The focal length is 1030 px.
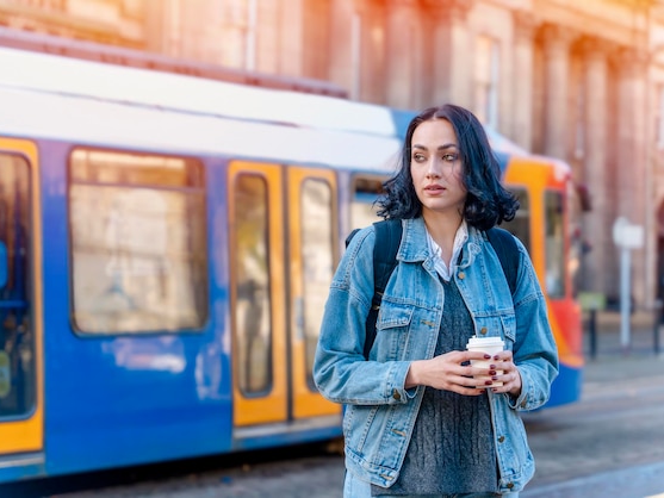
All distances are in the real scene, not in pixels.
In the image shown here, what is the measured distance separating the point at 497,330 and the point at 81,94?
18.2ft

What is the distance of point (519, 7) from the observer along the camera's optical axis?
2812cm

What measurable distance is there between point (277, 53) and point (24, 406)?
15.8m

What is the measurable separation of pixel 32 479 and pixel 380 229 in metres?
6.28

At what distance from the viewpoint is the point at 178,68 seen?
8729 millimetres

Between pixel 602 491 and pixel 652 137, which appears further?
pixel 652 137

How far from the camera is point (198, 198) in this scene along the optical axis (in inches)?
324

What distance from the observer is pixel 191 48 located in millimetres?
20177

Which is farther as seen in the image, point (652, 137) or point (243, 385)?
point (652, 137)

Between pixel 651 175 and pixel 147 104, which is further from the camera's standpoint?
pixel 651 175

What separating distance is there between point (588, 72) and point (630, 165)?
3.29m

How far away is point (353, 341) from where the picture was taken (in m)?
2.78

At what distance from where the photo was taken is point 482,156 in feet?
9.44

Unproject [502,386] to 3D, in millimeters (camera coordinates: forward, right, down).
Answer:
(2596, 428, 346)

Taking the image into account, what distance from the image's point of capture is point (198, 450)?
800 centimetres

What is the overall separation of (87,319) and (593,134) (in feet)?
86.3

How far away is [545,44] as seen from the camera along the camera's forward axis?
30.0 m

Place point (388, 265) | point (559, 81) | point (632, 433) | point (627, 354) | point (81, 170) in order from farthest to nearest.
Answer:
point (559, 81) > point (627, 354) > point (632, 433) > point (81, 170) > point (388, 265)

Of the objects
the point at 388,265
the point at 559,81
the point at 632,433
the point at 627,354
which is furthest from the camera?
the point at 559,81

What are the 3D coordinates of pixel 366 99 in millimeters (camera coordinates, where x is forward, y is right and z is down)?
(24682, 825, -3570)

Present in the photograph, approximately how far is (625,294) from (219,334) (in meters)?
15.1

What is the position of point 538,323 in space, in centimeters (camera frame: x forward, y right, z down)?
(289, 58, 21)

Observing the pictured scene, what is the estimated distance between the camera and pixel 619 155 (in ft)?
107
